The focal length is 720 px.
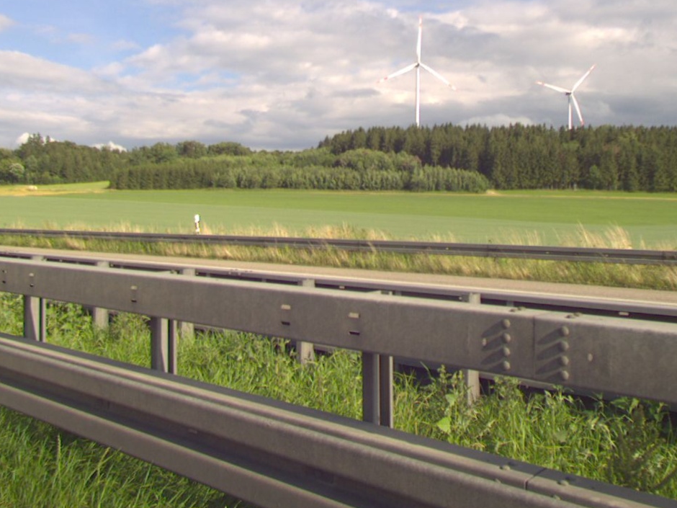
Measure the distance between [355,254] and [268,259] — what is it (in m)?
3.20

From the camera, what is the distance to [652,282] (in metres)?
14.8

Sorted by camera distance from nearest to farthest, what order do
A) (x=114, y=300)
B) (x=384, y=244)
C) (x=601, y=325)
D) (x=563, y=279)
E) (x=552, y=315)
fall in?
(x=601, y=325) < (x=552, y=315) < (x=114, y=300) < (x=563, y=279) < (x=384, y=244)

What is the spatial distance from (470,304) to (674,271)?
16.8ft

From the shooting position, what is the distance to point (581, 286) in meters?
15.5

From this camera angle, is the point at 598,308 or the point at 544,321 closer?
the point at 544,321

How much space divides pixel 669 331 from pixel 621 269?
5756 millimetres

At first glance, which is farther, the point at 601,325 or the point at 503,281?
the point at 503,281

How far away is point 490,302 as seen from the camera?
12449 mm

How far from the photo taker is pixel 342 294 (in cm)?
1409

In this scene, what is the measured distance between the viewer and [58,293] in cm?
1476

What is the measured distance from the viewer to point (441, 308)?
11.9 meters

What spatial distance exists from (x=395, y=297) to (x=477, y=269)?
190 inches

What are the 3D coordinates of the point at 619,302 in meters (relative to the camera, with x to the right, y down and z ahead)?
(4.79, 0.78, 12.44)

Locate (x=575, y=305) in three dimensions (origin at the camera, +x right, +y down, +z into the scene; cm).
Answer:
(392, 82, 1210)

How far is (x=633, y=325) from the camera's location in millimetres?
10096

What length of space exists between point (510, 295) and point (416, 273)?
4.78 metres

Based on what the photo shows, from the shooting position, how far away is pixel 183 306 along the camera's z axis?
487 inches

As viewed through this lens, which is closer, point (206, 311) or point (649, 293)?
point (206, 311)

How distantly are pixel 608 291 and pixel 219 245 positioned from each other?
43.3ft

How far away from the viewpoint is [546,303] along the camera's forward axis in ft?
40.3

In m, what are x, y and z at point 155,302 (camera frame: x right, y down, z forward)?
(-3.30, 0.83, 13.02)

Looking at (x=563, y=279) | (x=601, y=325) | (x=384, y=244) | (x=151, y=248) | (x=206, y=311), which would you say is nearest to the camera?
(x=601, y=325)
